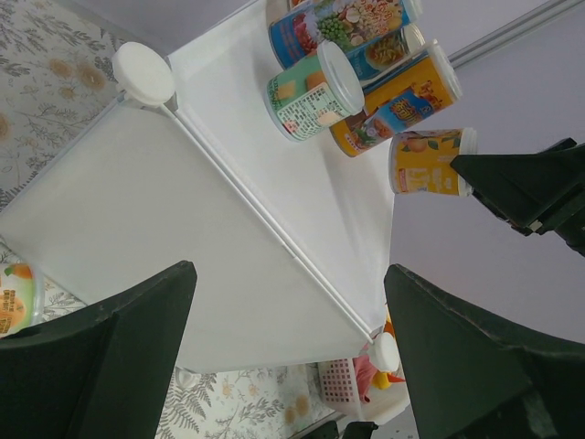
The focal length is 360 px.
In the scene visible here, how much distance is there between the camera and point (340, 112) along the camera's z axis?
30.9 centimetres

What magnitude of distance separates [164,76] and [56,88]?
0.39m

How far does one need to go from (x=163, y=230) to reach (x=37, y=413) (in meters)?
0.24

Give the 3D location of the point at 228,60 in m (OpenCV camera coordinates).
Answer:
(-0.055, -0.133, 0.287)

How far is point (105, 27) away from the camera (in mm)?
586

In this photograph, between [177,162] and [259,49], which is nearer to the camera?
[177,162]

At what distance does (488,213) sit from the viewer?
0.80 meters

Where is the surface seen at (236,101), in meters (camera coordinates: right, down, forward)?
(-0.046, -0.096, 0.278)

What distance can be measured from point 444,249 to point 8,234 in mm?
812

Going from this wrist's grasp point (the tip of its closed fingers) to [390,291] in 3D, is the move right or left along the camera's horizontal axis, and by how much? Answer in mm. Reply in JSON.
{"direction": "right", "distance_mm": 42}

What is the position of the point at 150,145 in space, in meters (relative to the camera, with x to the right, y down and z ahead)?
(-0.096, -0.052, 0.234)

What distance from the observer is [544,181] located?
0.29 meters

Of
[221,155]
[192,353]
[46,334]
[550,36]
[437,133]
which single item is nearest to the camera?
[46,334]

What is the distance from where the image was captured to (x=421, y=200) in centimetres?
88.9

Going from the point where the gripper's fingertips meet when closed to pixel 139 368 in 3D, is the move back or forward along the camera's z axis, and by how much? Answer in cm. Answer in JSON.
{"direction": "back", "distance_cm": 4.9}

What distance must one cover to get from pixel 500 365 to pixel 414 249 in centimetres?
86.1

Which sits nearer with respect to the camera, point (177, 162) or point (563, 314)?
point (177, 162)

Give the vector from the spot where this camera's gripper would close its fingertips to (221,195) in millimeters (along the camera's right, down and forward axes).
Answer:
(-48, -39, 100)

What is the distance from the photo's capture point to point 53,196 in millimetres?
295

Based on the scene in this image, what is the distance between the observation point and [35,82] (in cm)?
46.4

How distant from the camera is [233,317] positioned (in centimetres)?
35.4

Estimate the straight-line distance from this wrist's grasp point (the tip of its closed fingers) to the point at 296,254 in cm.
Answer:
12.5

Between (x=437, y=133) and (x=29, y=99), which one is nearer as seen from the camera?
(x=437, y=133)

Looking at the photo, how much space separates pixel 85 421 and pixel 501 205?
0.32 meters

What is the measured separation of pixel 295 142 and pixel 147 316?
0.865 feet

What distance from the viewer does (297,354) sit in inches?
14.58

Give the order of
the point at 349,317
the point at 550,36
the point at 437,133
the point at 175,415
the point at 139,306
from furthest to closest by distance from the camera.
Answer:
the point at 550,36 > the point at 175,415 > the point at 437,133 > the point at 349,317 > the point at 139,306
